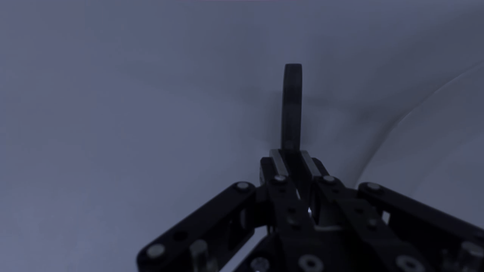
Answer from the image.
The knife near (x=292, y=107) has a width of 0.5 in.
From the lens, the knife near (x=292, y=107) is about 6.3 in away.
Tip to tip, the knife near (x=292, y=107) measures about 2.1 in.
